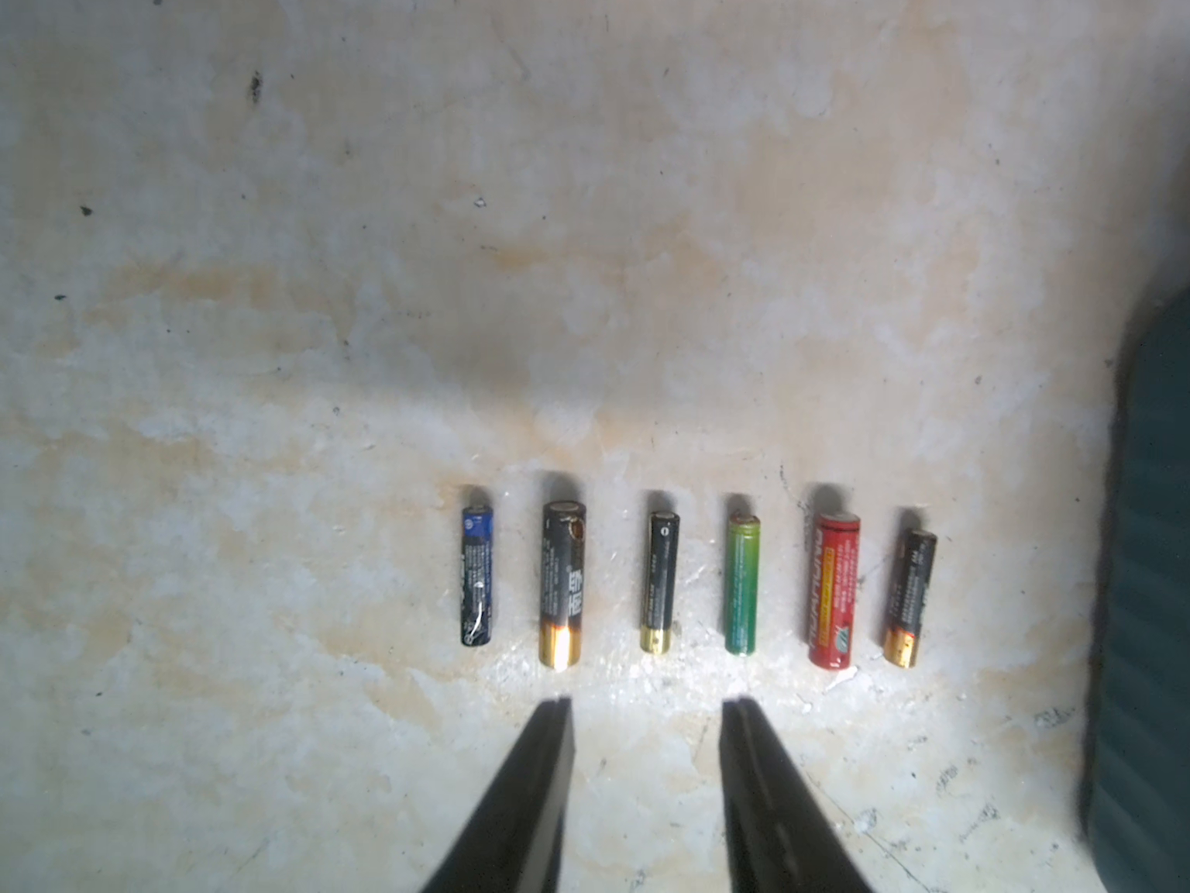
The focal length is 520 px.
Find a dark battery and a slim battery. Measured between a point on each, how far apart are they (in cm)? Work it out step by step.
Dark battery: pixel (474, 516), depth ≈ 16.2 cm
Slim battery: pixel (660, 522), depth ≈ 16.5 cm
Offset across the image ≈ 5.8 cm
Depth offset = 16.5 − 16.2 = 0.3 cm
Total distance = √(offset across the image² + depth offset²) = √(5.8² + 0.3²) = 5.8 cm
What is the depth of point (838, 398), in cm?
17.1
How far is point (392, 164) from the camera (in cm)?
15.9
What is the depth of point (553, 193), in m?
0.161
